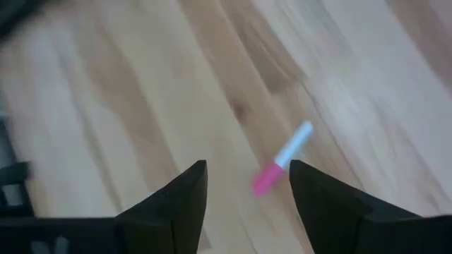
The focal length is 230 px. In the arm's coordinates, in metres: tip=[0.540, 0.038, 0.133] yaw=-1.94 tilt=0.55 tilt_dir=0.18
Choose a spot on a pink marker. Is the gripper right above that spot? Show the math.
Pink marker: pixel (272, 173)
Spot straight below the gripper: (276, 159)
Offset right in the picture ~ -0.005 m
Offset up in the picture ~ -0.015 m
Picture right, in the arm's axes = (cos(yaw), sin(yaw)) = (cos(-1.94), sin(-1.94)) = (-0.361, -0.933)
Picture up, in the arm's axes = (-sin(yaw), cos(yaw)) = (0.933, -0.361)
Move = offset right * picture right + offset up * picture up = -0.005 * (-0.361, -0.933) + (-0.015) * (0.933, -0.361) = (-0.012, 0.010) m
Target = tip + move = (0.540, 0.038) + (-0.012, 0.010) = (0.528, 0.048) m
Length of the move = sqrt((-0.012)**2 + 0.010**2) = 0.016 m
Lined up (within 0.02 m)? 0.016 < 0.02, so yes
